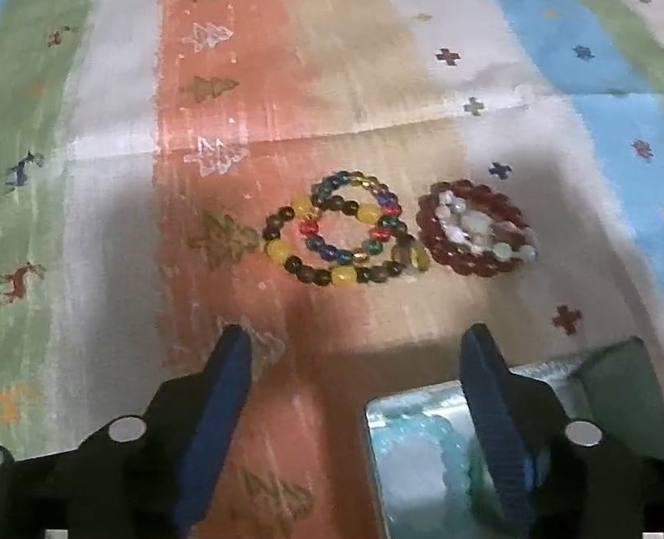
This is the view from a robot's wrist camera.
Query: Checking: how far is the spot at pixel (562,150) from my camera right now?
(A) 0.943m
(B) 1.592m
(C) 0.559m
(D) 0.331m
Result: D
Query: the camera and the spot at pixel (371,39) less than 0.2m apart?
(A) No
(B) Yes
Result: A
